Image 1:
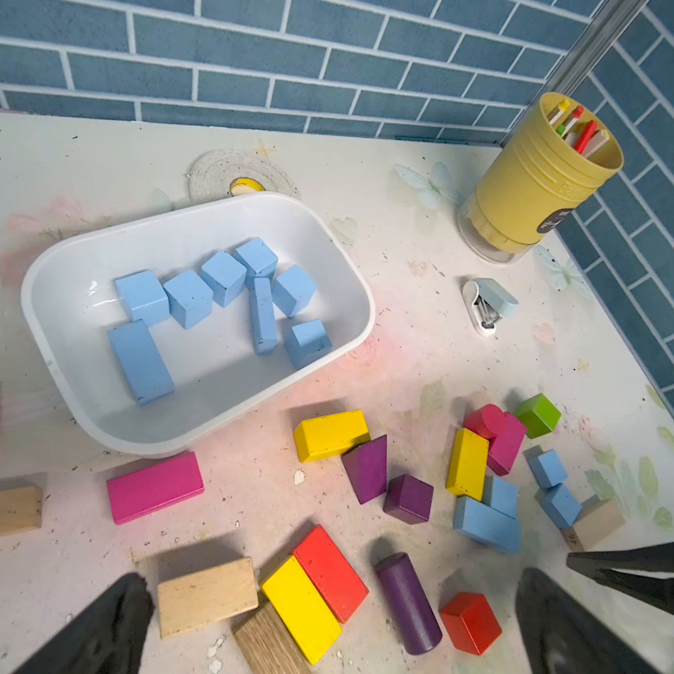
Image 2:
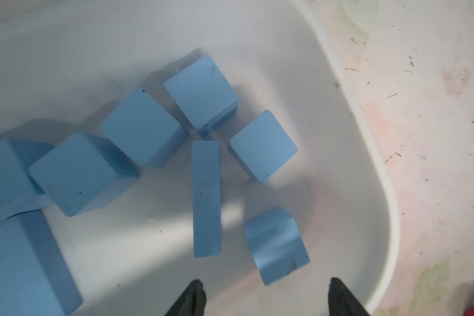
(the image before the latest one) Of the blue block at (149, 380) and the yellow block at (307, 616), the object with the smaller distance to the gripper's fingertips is the yellow block.
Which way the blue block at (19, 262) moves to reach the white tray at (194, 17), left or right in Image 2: right.
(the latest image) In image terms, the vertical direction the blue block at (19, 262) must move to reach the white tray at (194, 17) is up.
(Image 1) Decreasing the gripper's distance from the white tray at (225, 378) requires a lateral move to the left.
